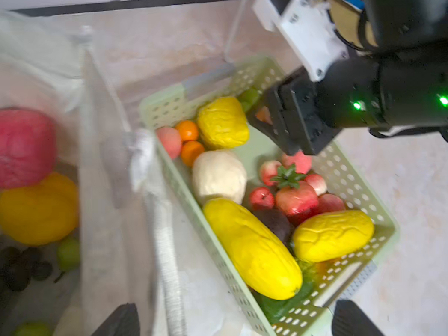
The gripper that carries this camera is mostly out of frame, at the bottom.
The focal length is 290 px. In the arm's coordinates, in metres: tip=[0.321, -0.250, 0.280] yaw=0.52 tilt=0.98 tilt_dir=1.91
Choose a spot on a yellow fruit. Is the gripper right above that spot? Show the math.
Yellow fruit: pixel (265, 263)
Where the gripper would land: (171, 321)
Gap right in the picture ≈ 0.075 m
Gap up in the picture ≈ 0.043 m
Picture right, in the arm's axes = (cos(yaw), sin(yaw)) = (cos(0.52), sin(0.52)) = (0.868, 0.497)
Picture up, in the arm's axes = (-sin(yaw), cos(yaw)) = (-0.497, 0.868)
Move = gap right × picture right + gap up × picture up = 0.075 × (0.868, 0.497) + 0.043 × (-0.497, 0.868) = (0.044, 0.075) m
New position = tip + move = (0.321, -0.250) + (0.044, 0.075) = (0.365, -0.175) m
Distance to move = √(0.044² + 0.075²) = 0.087 m
Lined up (within 0.02 m)? 0.087 ≥ 0.02, so no
